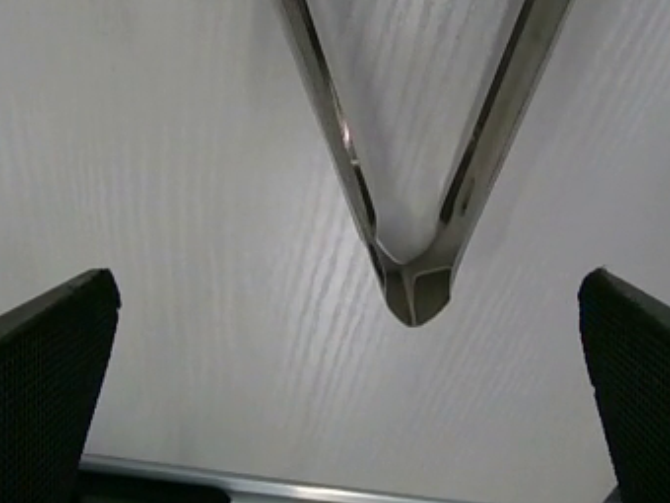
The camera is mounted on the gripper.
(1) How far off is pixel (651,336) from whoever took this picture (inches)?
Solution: 4.5 in.
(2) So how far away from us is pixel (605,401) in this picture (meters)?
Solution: Somewhere near 0.135 m.
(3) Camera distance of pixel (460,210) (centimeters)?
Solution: Approximately 22.4 cm.
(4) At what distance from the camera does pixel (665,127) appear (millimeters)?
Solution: Somewhere near 200 mm.
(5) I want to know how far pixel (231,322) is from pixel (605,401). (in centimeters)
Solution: Around 15.5 cm.
